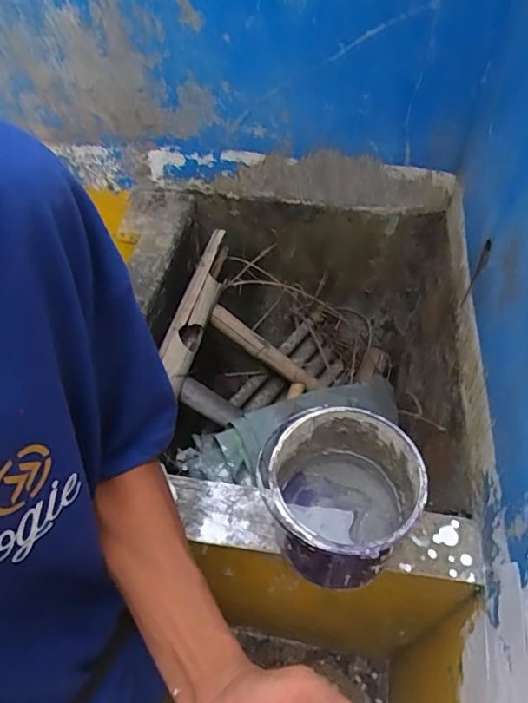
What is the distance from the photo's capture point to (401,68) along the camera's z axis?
1.058 m

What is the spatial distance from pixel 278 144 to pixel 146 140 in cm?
31.8

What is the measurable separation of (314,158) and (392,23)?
12.24 inches

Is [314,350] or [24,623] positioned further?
[314,350]

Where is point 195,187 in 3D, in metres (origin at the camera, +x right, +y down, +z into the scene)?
(-0.175, -0.423, 1.323)

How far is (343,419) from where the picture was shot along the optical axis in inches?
27.96

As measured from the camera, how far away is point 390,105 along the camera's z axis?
3.658 feet

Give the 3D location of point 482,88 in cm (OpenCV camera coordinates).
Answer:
(46.3, -55.9, 109.3)

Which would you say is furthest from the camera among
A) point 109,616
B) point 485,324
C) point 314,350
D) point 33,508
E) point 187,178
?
point 314,350

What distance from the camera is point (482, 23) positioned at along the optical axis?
1004mm

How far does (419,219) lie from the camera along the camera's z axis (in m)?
1.326

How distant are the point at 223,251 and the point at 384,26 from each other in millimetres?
594

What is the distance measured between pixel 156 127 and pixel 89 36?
0.219 meters

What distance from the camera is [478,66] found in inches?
42.24

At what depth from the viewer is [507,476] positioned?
0.685m

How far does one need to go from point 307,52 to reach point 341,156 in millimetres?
237

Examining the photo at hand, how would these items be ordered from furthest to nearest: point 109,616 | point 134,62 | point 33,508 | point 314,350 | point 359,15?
point 314,350
point 134,62
point 359,15
point 109,616
point 33,508

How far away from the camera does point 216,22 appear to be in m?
1.009

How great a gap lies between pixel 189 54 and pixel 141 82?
130 mm

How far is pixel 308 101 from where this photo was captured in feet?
3.672

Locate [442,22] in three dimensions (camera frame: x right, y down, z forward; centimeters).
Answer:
(34.4, -63.5, 99.2)

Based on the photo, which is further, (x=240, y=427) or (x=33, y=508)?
(x=240, y=427)

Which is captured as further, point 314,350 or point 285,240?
point 314,350
